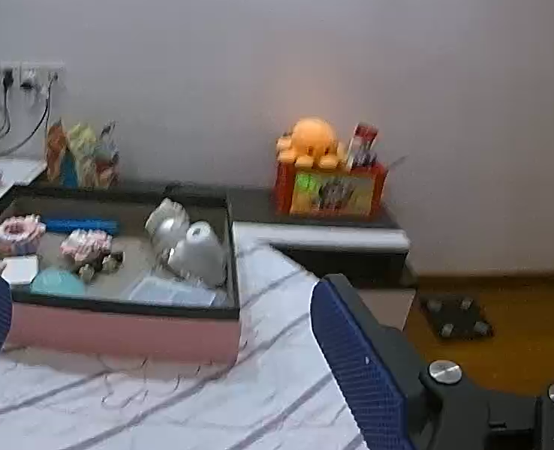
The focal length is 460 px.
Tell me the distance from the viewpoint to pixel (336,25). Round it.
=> 1.4 m or so.
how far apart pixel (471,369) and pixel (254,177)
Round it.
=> They're about 1.0 m apart.
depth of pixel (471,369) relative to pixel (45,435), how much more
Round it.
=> Looks like 1.1 m.
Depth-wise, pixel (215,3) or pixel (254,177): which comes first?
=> pixel (215,3)
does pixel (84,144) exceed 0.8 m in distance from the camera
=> yep
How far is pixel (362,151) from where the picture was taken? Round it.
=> Pixel (362,151) sits about 1.5 m away.
